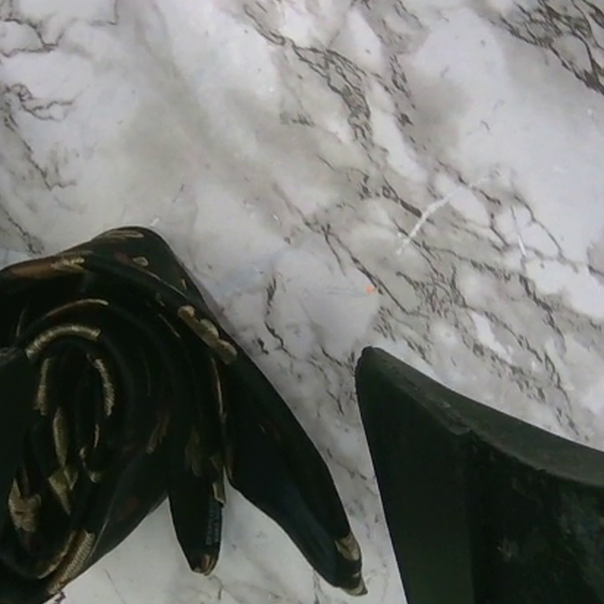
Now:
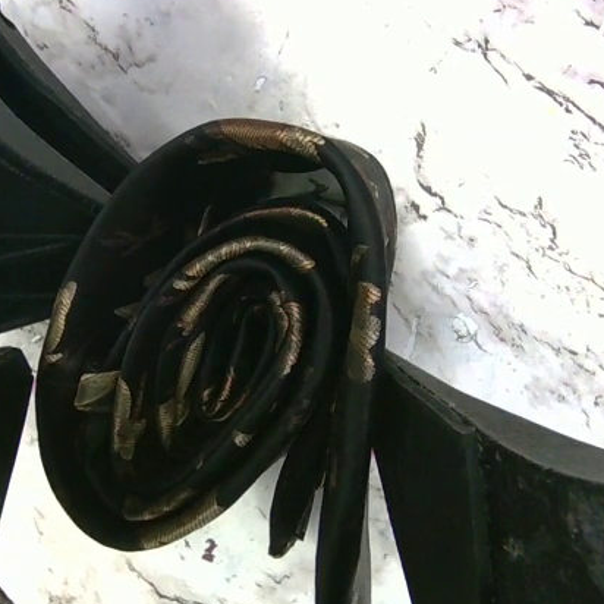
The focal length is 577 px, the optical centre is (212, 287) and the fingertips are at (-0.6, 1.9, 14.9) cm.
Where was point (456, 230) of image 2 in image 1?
[289, 367]
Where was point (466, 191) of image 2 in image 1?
[300, 337]
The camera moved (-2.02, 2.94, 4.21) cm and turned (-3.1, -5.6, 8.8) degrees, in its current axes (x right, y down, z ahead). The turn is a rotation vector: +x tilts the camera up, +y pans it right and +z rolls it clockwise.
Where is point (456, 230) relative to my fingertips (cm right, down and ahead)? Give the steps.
Same point in image 1: (289, 367)
Lens distortion: small
With the camera's turn undone = (289, 367) rotated by (3.1, 5.6, -8.8) degrees = (356, 319)
Shift in x = 356 - 456 = -100 px
Pixels from centre = 356 - 212 = 144 px
Depth = (focal length × move right - pixels from centre × move ahead) / shift = (577 × (-2.02) - 144 × 4.21) / (-100) = (-1165.54 - 606.24) / (-100) = -1771.78 / (-100) = 17.7 cm
Right of the camera = (x - centre x) × depth / focal length = (456 - 212) × 17.7 / 577 = 7.5 cm
Down from the camera = (y - centre y) × depth / focal length = (230 - 287) × 17.7 / 577 = -1.7 cm
From the fingertips = (right, down, depth) - fingertips = (7.5, -1.7, 17.7) - (-0.6, 1.9, 14.9) = (8.1, -3.6, 2.8) cm
Between the fingers? no
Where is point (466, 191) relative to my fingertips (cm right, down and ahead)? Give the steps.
Same point in image 1: (300, 337)
Lens distortion: small
With the camera's turn undone = (300, 337) rotated by (3.1, 5.6, -8.8) degrees = (363, 288)
Shift in x = 363 - 466 = -103 px
Pixels from centre = 363 - 212 = 151 px
Depth = (focal length × move right - pixels from centre × move ahead) / shift = (577 × (-2.02) - 151 × 4.21) / (-103) = (-1165.54 - 635.71) / (-103) = -1801.25 / (-103) = 17.5 cm
Right of the camera = (x - centre x) × depth / focal length = (466 - 212) × 17.5 / 577 = 7.7 cm
Down from the camera = (y - centre y) × depth / focal length = (191 - 287) × 17.5 / 577 = -2.9 cm
From the fingertips = (right, down, depth) - fingertips = (7.7, -2.9, 17.5) - (-0.6, 1.9, 14.9) = (8.3, -4.8, 2.6) cm
Between the fingers? no
